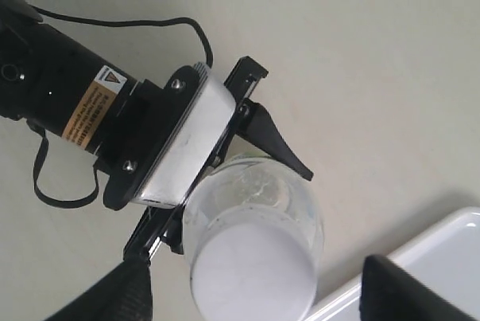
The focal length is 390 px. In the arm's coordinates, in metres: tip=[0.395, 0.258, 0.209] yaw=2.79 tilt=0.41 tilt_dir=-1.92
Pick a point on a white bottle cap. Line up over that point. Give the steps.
White bottle cap: pixel (252, 281)
Spot straight below the gripper: (258, 286)
Error right in the picture ≈ -0.002 m
Error up in the picture ≈ 0.002 m
Picture right, in the arm's axes = (cos(yaw), sin(yaw)) = (cos(2.79), sin(2.79)) = (-0.939, 0.344)
Picture up, in the arm's axes = (-sin(yaw), cos(yaw)) = (-0.344, -0.939)
Move = error right × picture right + error up × picture up = -0.002 × (-0.939, 0.344) + 0.002 × (-0.344, -0.939) = (0.001, -0.003) m
New position = tip + move = (0.395, 0.258) + (0.001, -0.003) = (0.396, 0.255) m
Distance to move = √(0.001² + (-0.003)²) = 0.003 m
Lined up before the move (within 0.02 m)? 0.003 < 0.02, so yes
